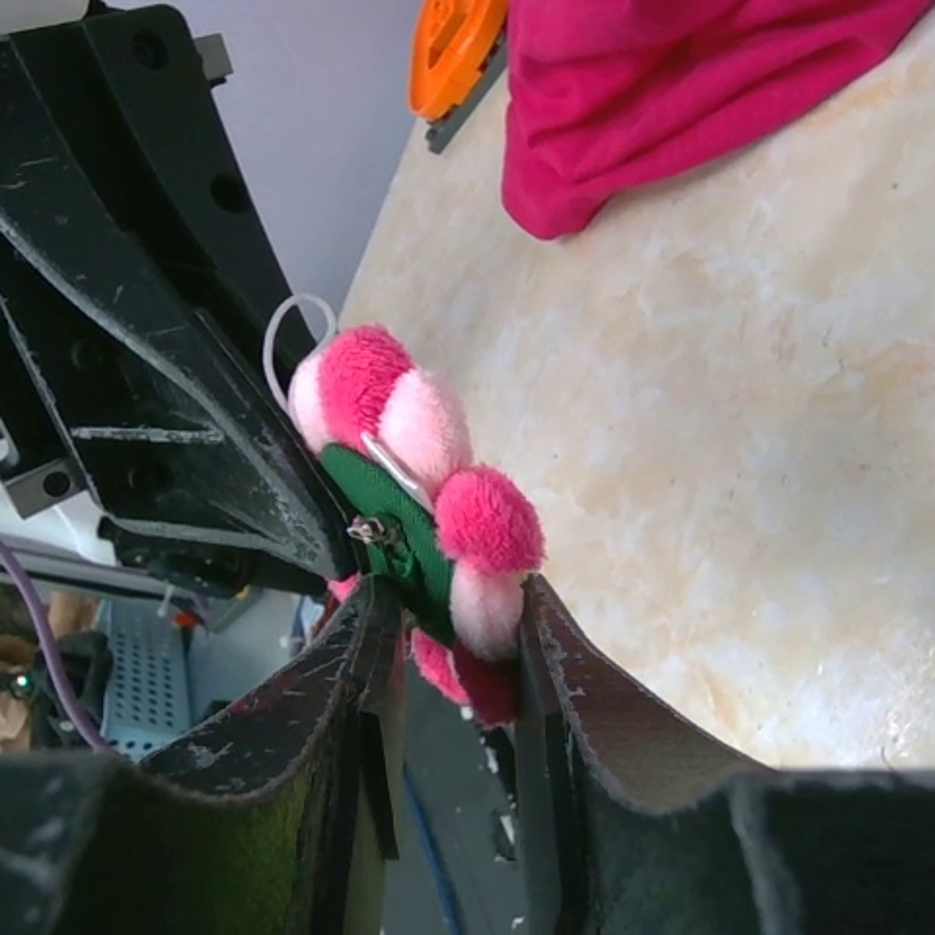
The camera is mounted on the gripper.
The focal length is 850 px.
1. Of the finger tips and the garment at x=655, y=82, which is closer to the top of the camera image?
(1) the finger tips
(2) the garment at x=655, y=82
2
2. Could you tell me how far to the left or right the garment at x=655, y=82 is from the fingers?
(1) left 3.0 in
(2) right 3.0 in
2
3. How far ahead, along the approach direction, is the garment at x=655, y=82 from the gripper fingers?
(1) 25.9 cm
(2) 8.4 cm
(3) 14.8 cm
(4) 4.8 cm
1
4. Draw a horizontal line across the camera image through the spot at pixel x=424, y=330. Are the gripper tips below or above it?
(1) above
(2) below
2
